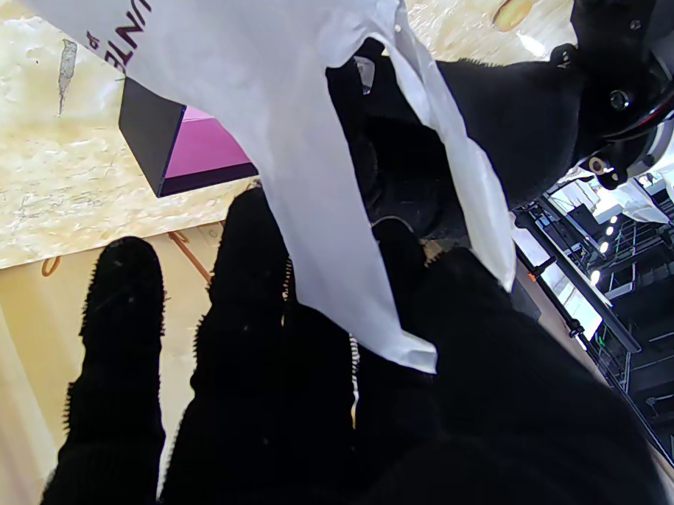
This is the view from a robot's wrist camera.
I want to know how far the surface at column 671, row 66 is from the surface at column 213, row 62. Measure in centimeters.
19.1cm

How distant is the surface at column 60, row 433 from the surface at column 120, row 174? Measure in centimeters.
24.9cm

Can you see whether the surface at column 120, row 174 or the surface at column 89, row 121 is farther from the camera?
the surface at column 120, row 174

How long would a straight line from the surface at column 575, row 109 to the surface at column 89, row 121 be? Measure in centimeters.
32.9cm

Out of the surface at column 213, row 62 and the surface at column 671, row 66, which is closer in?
the surface at column 213, row 62

